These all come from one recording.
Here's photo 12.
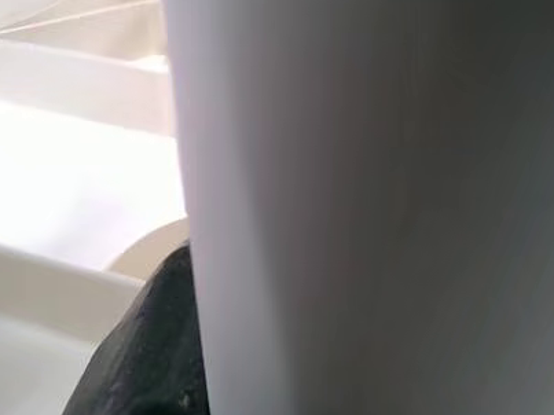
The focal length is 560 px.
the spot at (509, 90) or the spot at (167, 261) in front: The spot at (509, 90).
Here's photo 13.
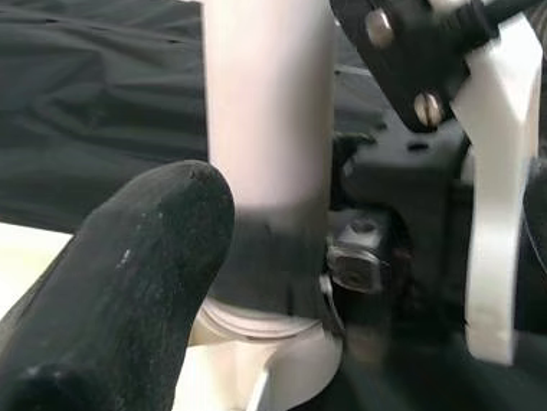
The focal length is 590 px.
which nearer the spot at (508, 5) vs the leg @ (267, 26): The spot at (508, 5).
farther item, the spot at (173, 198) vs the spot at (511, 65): The spot at (511, 65).
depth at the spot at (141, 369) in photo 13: 6.6 cm.
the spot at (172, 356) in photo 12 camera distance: 6.3 cm.
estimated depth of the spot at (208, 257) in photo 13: 8.8 cm.
